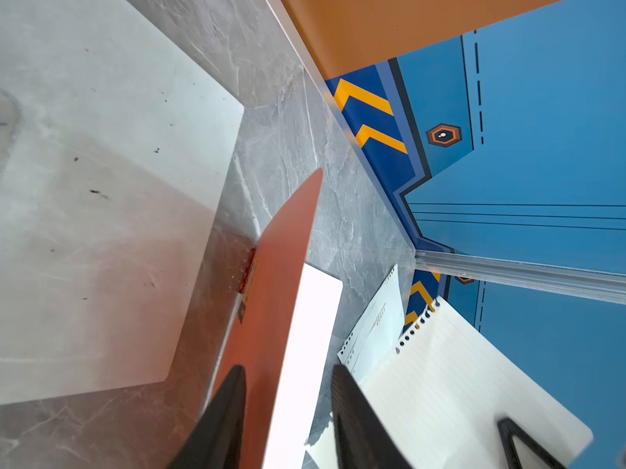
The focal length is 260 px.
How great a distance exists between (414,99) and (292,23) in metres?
0.18

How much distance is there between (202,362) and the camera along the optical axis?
0.716 ft

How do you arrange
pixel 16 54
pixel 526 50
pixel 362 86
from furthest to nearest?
pixel 362 86
pixel 526 50
pixel 16 54

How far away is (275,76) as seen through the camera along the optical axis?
262mm

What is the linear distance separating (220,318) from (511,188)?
48.0cm

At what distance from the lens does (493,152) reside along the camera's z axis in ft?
1.30

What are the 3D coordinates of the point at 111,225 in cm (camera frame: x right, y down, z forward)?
(-12.8, -0.5, 15.5)

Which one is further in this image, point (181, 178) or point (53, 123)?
point (181, 178)

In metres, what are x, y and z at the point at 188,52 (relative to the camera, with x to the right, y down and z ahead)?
(-0.094, -0.128, 0.187)

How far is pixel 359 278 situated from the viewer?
458 mm

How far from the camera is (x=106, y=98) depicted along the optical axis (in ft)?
0.48

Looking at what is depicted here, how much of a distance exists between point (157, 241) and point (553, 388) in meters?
0.77

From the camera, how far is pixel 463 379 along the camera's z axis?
1.117 ft

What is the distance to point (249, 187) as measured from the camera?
0.806ft

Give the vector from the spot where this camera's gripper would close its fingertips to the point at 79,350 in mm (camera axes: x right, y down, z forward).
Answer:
(-133, 17, 51)

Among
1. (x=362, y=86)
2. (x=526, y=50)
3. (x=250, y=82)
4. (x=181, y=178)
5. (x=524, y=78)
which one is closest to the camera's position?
(x=181, y=178)

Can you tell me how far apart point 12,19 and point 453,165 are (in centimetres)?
49.7

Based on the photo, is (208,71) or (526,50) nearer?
(208,71)

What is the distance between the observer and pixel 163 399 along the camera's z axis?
0.632 ft

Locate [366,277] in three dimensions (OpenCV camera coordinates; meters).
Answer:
(0.093, 0.072, 0.484)

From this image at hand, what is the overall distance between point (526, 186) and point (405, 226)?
0.921 ft

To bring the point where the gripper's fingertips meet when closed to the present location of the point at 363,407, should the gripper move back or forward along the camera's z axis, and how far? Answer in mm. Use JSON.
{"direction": "back", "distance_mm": 19}

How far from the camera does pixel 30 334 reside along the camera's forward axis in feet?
0.42

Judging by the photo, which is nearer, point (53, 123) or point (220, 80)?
point (53, 123)

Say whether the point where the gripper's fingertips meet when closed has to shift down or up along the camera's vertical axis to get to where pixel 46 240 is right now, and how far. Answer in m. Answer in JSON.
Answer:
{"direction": "up", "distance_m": 0.046}

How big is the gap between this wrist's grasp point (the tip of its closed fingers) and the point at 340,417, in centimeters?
2.0

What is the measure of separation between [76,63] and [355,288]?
410 mm
